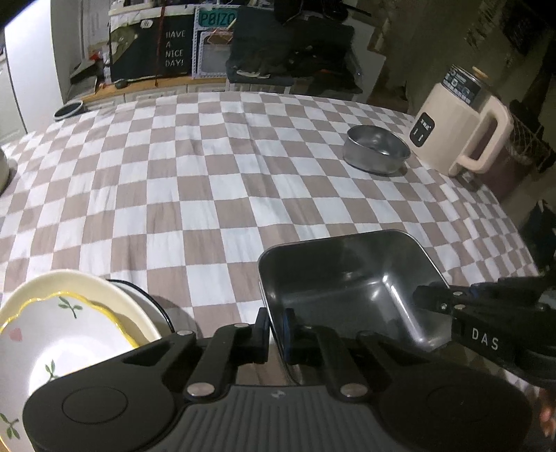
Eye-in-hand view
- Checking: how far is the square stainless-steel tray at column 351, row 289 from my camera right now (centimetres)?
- 21.7 cm
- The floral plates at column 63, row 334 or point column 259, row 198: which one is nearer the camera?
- the floral plates at column 63, row 334
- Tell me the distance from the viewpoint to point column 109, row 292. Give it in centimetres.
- 14.4 cm
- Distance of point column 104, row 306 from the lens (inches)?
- 5.7 in
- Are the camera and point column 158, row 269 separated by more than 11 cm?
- yep
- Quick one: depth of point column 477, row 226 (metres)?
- 0.363 m
